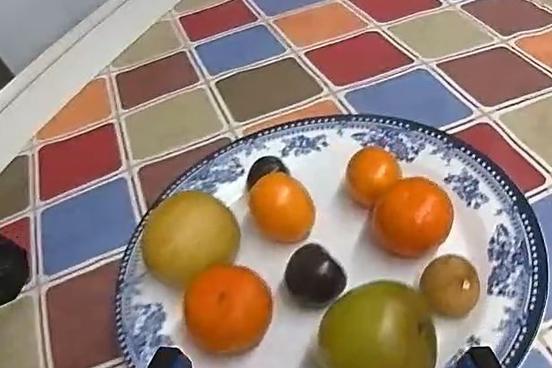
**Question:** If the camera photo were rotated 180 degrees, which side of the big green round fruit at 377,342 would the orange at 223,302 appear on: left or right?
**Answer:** Right.

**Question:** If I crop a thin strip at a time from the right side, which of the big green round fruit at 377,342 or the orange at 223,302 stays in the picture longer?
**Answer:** The orange.

